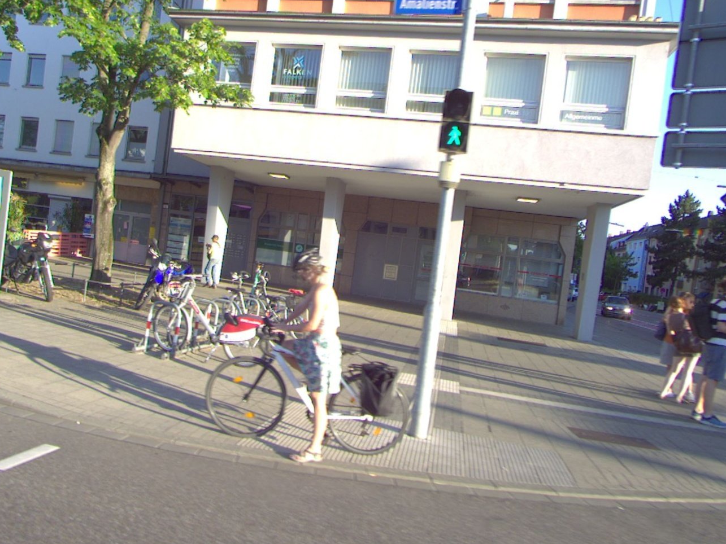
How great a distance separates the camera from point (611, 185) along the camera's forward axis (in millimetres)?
14942

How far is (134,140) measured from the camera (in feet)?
87.3

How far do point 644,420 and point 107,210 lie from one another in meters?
11.8

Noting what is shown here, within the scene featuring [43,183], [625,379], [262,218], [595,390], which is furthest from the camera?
[43,183]

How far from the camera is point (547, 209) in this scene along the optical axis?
1983 centimetres

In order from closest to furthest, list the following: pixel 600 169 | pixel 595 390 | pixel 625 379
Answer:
pixel 595 390, pixel 625 379, pixel 600 169

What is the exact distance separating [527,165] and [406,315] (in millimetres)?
5761

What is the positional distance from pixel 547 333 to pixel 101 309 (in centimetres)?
1322

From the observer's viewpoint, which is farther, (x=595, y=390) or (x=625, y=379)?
(x=625, y=379)

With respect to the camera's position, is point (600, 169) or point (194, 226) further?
point (194, 226)

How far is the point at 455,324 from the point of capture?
17.3 metres

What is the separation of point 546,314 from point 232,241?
13.1m

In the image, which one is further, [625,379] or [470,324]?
[470,324]

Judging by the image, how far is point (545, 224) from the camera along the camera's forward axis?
2175 centimetres

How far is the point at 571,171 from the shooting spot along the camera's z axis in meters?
15.1

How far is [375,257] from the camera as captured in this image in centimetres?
2264

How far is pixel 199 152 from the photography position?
16.8 m

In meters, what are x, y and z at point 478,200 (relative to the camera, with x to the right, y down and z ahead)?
(3.99, -2.39, 19.73)

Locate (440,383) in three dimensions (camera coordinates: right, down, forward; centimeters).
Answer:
(114, 159, 840)

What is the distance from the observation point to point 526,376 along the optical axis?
10.1m

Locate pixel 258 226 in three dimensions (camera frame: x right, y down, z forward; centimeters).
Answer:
(-449, -187, 2361)

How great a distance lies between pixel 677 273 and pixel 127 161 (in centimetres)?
7723

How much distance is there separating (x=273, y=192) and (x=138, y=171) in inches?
261
